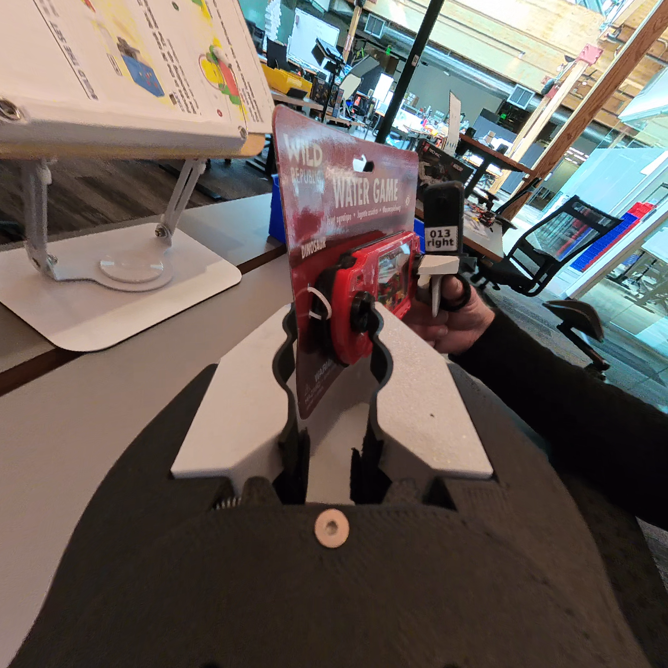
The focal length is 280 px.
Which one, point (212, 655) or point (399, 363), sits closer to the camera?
point (212, 655)

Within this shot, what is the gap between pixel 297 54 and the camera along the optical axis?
4.438 metres

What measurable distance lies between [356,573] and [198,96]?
15.17 inches

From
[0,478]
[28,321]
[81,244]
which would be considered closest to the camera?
[0,478]

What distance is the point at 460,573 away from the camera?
0.044m

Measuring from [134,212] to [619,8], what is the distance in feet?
21.794

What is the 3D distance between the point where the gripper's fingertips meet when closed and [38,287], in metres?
0.325

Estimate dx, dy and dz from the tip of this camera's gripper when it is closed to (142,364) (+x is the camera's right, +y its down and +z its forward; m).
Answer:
(-0.183, 0.045, 0.117)

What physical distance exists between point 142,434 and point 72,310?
298mm

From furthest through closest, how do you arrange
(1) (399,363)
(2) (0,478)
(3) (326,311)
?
(2) (0,478) > (3) (326,311) > (1) (399,363)

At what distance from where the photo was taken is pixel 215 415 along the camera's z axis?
7.5 cm

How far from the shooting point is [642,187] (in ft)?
11.891

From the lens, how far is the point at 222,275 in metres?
0.397

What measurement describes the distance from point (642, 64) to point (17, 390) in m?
7.706

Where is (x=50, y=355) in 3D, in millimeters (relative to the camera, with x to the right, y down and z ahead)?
(-249, 19, 246)

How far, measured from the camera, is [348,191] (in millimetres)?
146

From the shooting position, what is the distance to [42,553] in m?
0.167

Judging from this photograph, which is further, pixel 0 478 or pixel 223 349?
pixel 223 349

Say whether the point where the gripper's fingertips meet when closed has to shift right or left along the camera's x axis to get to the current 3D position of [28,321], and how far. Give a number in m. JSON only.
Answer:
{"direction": "left", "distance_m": 0.277}

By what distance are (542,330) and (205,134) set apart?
3.303 meters

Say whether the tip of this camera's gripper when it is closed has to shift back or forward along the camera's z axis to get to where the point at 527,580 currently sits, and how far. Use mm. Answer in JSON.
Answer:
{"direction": "back", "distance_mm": 108}

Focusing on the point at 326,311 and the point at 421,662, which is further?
the point at 326,311

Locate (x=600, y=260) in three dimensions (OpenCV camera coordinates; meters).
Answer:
(3.312, -0.918, 3.480)

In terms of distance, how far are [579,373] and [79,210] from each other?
86.55 inches

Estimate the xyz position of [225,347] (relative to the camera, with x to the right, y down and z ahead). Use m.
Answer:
(-0.122, 0.015, 0.317)

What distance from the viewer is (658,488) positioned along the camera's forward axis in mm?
305

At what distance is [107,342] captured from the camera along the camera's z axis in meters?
0.268
